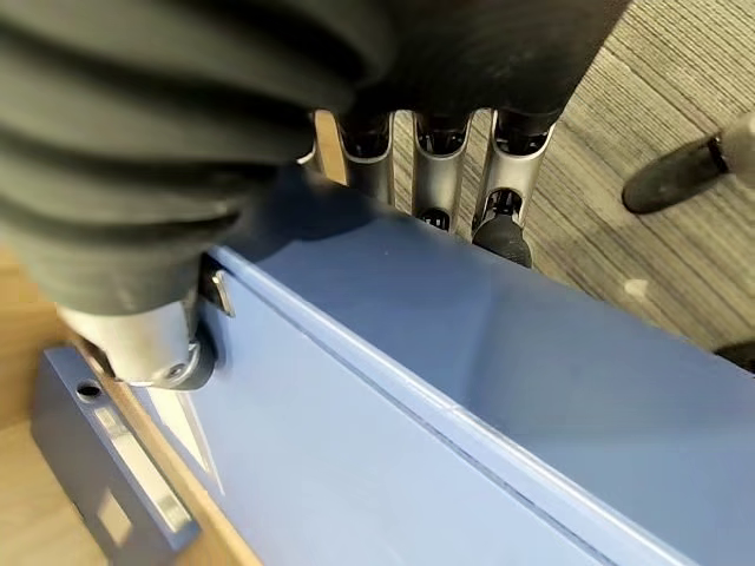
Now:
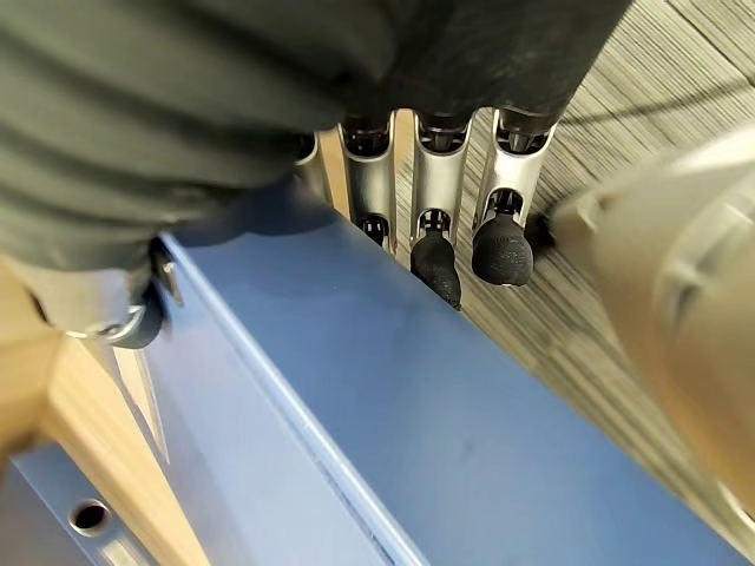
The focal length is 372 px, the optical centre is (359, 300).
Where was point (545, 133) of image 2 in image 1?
on the gripper
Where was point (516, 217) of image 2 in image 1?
on the gripper
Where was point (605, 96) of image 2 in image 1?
hidden
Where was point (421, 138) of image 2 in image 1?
on the gripper
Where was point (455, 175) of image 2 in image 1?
on the gripper
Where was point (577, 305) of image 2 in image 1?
hidden
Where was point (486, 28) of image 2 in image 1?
on the gripper
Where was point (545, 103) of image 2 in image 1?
on the gripper
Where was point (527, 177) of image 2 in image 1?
on the gripper
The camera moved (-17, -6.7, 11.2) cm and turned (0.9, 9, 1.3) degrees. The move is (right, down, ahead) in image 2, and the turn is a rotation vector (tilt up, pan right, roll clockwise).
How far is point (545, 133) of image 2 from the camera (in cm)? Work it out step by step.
Match in image 1: it moves with the camera, so can't triangulate
Depth ≈ 11.7 cm
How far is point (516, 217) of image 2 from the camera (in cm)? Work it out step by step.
Match in image 1: it moves with the camera, so can't triangulate
Depth ≈ 12.9 cm
